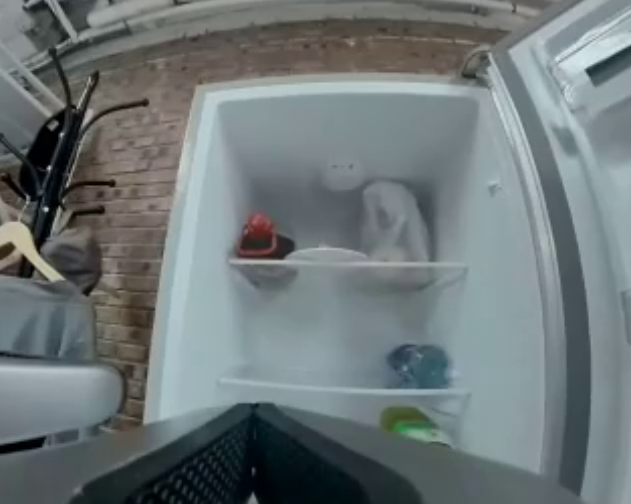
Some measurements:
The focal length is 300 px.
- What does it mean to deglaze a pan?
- Loosening browned bits with liquid
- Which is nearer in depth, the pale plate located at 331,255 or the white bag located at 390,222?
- The pale plate
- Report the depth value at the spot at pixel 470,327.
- 47.6 cm
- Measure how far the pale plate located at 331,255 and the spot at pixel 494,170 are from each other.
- 27.3 cm
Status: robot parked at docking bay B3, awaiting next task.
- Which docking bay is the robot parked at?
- The robot is parked at docking bay B3.
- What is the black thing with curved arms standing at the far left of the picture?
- A coat rack
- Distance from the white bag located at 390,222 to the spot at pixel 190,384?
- 47.2 cm
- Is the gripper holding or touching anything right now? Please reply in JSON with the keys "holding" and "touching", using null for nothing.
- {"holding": null, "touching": null}
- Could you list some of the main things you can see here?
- Open fridge, shelves, white bag, plate, brick wall, clothes hanger
